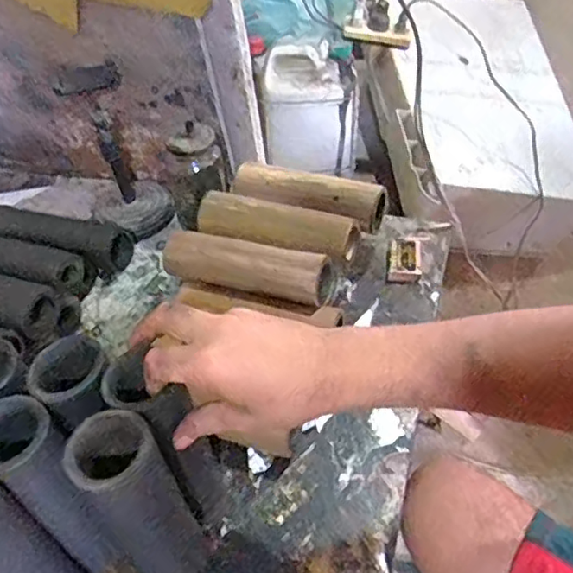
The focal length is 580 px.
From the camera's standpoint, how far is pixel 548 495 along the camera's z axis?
103.2 centimetres

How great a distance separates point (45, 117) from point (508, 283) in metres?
0.882

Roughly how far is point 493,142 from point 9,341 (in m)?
0.805

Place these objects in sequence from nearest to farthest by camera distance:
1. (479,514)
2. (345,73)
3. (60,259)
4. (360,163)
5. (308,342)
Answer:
(308,342) → (479,514) → (60,259) → (345,73) → (360,163)

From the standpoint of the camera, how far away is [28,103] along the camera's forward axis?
2.600ft

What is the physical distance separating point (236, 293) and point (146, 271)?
0.518 ft

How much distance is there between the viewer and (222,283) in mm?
617

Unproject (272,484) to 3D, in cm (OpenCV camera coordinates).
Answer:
(-1.2, 17.4, 52.7)

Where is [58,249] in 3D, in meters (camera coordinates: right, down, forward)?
(-0.250, -0.041, 0.638)

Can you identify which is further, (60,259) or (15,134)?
(15,134)

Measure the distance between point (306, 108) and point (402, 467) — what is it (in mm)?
649

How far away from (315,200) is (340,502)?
12.25 inches

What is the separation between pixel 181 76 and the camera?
68.3 cm

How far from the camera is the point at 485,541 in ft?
1.672

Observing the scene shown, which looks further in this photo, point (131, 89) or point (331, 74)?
point (331, 74)

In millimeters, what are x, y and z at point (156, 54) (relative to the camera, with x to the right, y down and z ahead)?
(-152, -272, 669)

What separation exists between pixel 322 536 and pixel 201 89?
1.646 feet

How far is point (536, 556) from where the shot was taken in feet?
1.563

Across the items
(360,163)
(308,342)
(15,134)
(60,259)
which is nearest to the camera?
(308,342)

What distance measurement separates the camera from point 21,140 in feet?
2.771

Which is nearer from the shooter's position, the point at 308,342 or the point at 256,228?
the point at 308,342

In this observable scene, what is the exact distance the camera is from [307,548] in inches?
19.21

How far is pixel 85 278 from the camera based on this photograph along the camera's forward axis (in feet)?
2.220
